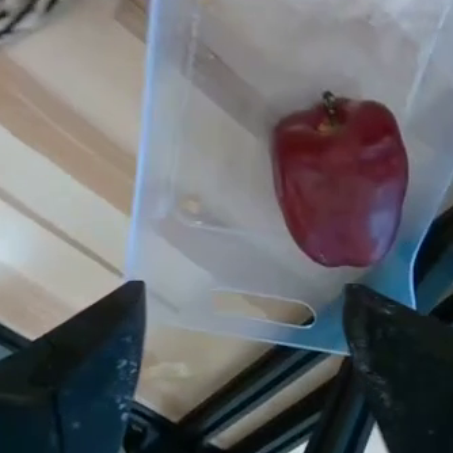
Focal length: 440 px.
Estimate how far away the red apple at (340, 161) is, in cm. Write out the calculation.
Real size ≈ 8.4 cm
Endpoints: (340, 99), (340, 266)
Size in the image = 266 − 99 = 167 px
Distance = focal length × real size ÷ size in the image = 440 × 8.4 ÷ 167 = 22.1 cm
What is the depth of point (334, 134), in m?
0.203
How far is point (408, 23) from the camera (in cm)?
21.6
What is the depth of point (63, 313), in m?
0.330
